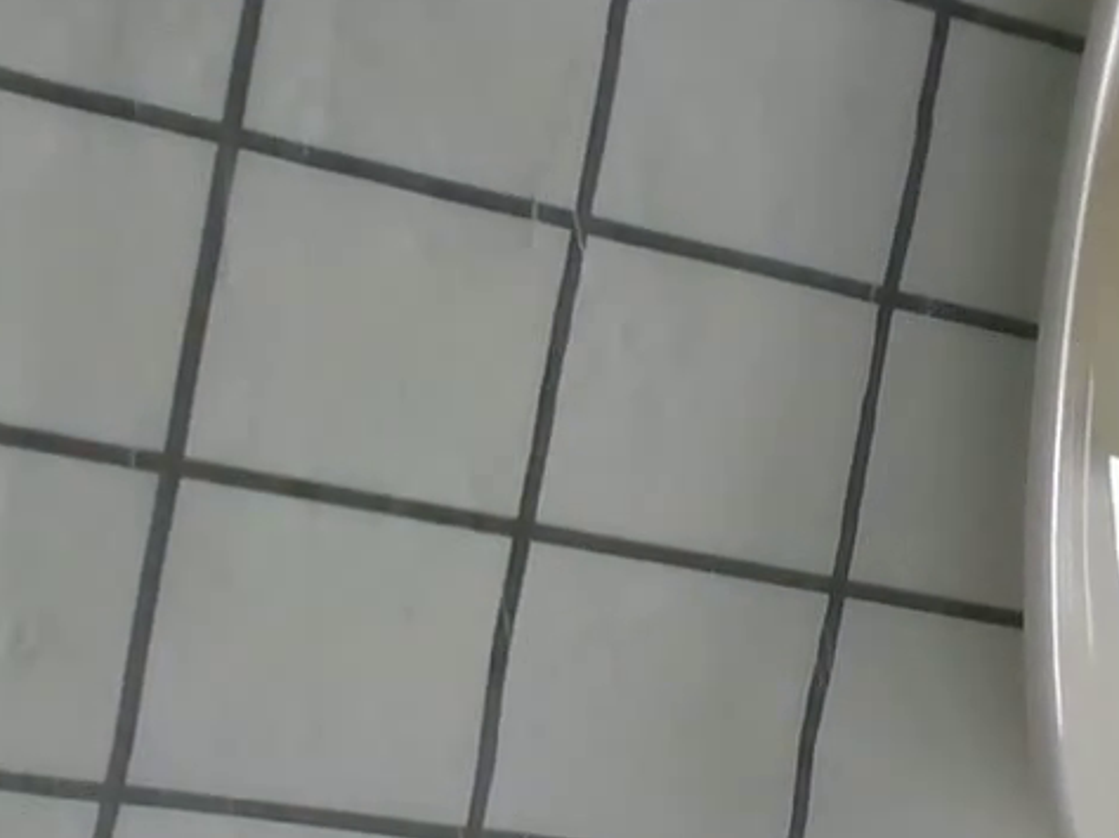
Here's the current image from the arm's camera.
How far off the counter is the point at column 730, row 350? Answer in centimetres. 0.0 centimeters
